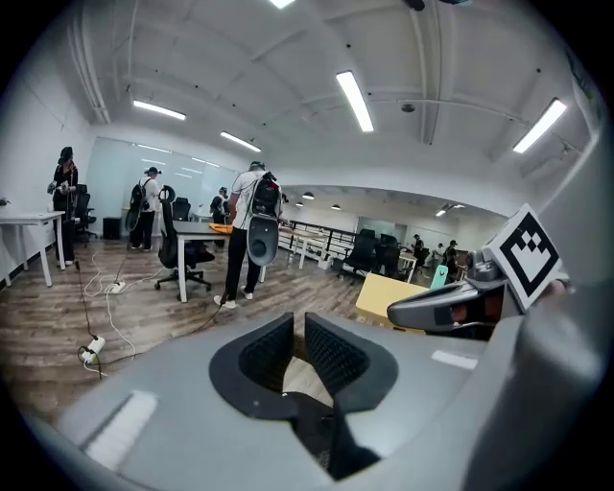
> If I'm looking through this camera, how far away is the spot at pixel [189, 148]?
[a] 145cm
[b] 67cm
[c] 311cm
c
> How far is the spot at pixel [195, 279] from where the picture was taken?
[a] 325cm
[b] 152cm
b
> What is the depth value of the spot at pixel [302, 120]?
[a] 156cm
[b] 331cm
b
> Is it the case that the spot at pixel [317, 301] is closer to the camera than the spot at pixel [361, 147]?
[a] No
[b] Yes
b
